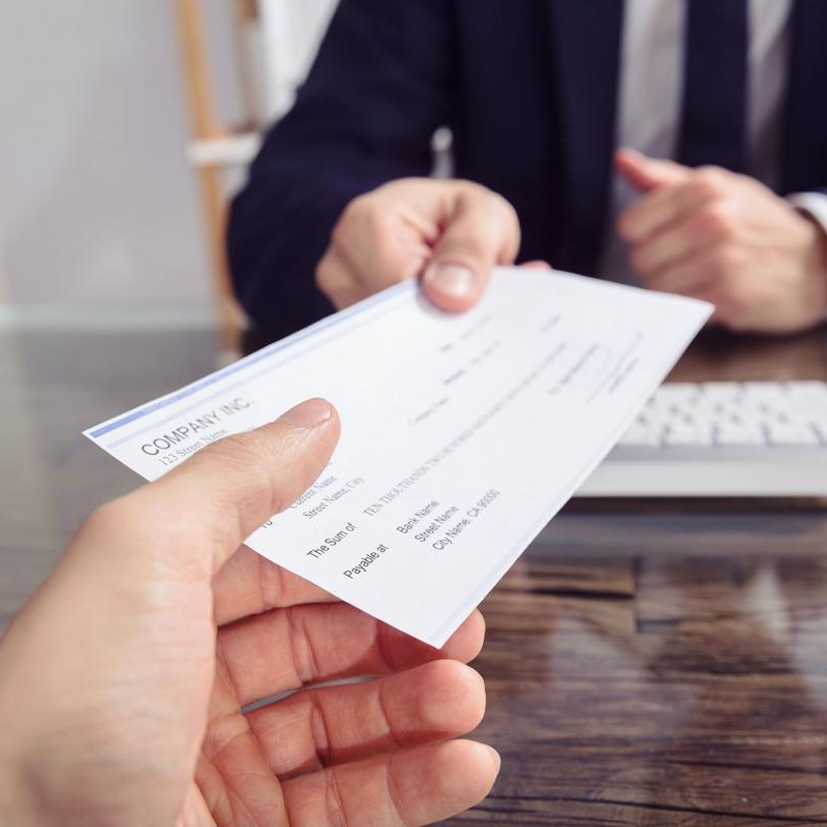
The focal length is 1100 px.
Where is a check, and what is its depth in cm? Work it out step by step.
Location: (432, 431)
Endpoints: (145, 477), (705, 317)
Span in the image = sqrt((705 - 145)^2 + (477 - 317)^2) = 582 px
Actual span: about 17.9 cm
Depth = focal length * actual span / span in the image = 1100 * 17.9 / 582 = 33.8 cm
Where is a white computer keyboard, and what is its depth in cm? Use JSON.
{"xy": [745, 443], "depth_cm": 40.5}
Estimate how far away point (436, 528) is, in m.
0.304
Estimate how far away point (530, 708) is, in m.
0.317
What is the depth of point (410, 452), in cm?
32.8
